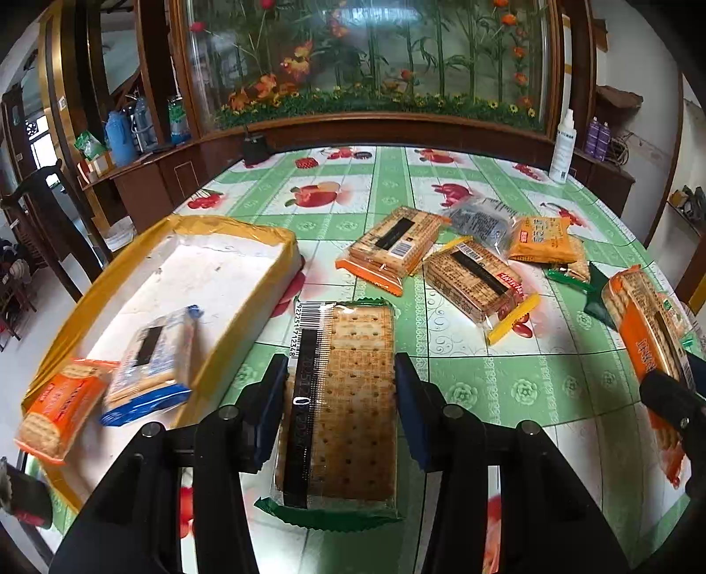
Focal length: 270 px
(1) which is nearer, the table near (552,380) or the point at (441,401)
Solution: Should be the point at (441,401).
(2) What distance separates the point at (175,100) from the camera? A rough figure will do.
Solution: It's roughly 93 cm from the lens.
(3) Which sits further from the lens, the green-edged cracker pack near (353,398) or the point at (347,171)?
Solution: My answer is the point at (347,171).
(4) Depth check: is the point at (403,312) in front of the point at (352,422) from the camera's point of view? Return a boolean.
Solution: false
